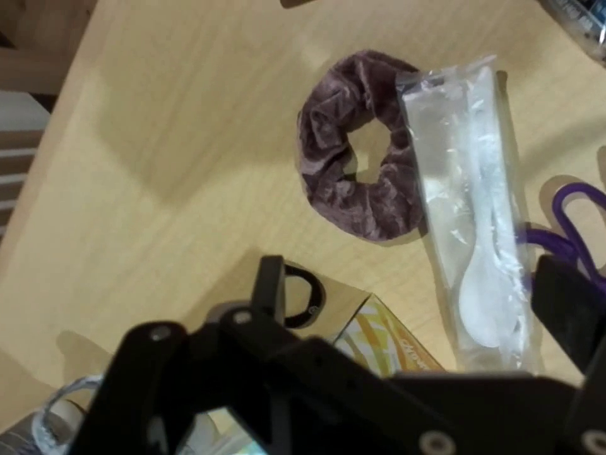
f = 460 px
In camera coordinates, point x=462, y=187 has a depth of 256 mm.
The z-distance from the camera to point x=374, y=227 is 286 mm.
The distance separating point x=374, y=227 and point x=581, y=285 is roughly 161 mm.
